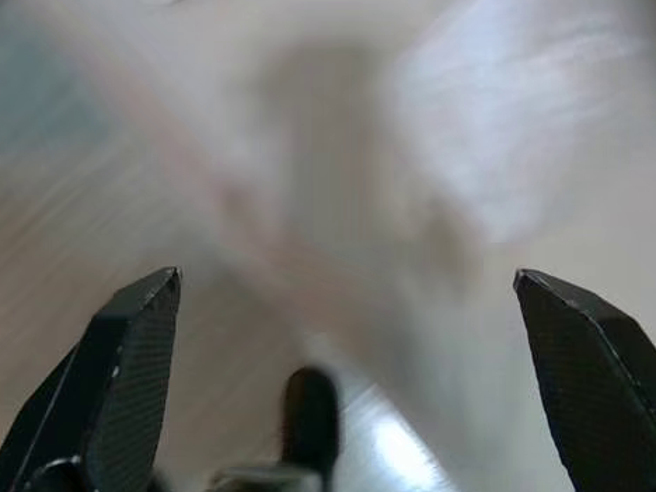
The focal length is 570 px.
Query: Of the spot at <271, 66> and the spot at <639, 422>, is the latter farther from the camera?
Result: No
Query: The spot at <513, 87> to the spot at <424, 199>, how far in metres? Number only.
Result: 0.049
Query: i need the depth for the spot at <513, 87>
[metres] Number only.
Result: 0.192
